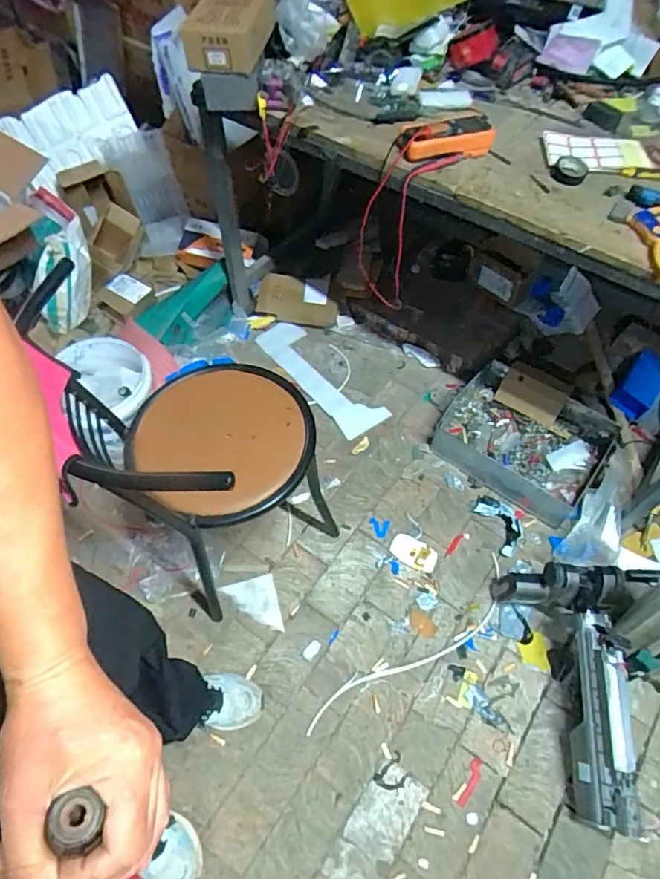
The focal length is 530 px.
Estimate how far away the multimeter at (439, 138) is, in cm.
103.0
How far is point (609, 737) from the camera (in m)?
1.005
